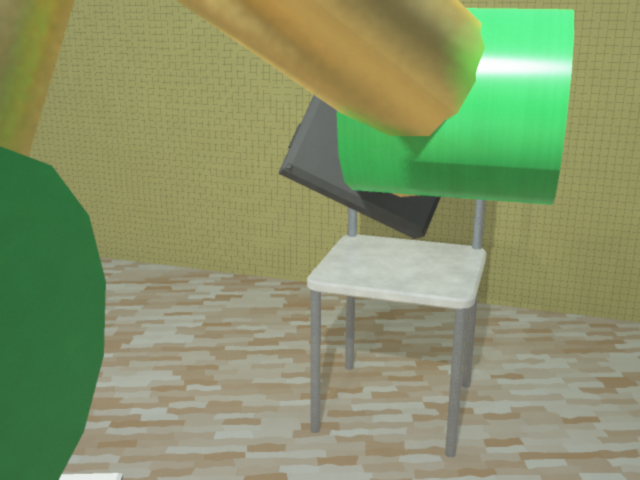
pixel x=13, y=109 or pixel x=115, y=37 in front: pixel x=13, y=109
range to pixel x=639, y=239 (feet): 8.8
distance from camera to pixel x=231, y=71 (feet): 9.6
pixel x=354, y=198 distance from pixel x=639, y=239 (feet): 8.2
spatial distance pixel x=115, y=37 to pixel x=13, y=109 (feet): 10.1
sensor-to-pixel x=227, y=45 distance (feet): 9.5
